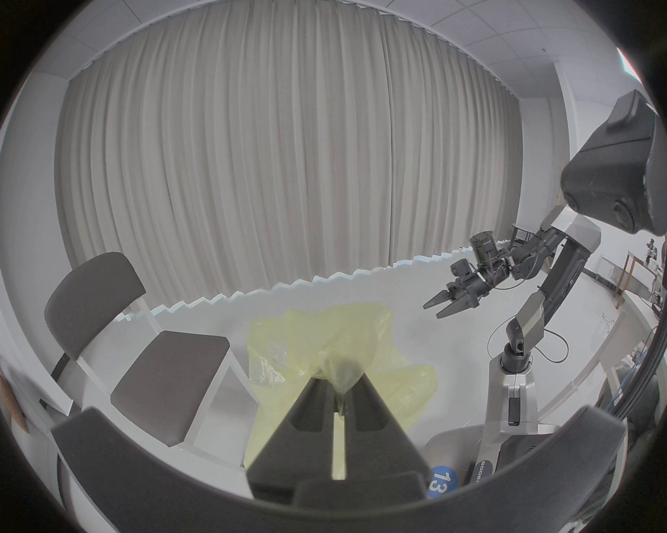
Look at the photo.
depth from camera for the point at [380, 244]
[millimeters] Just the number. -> 1754
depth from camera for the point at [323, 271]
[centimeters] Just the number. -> 171.0
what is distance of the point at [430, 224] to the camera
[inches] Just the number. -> 72.2
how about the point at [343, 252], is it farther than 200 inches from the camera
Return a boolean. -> false
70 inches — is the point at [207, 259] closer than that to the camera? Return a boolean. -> true
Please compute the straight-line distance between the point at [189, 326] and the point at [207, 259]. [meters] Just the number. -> 0.577
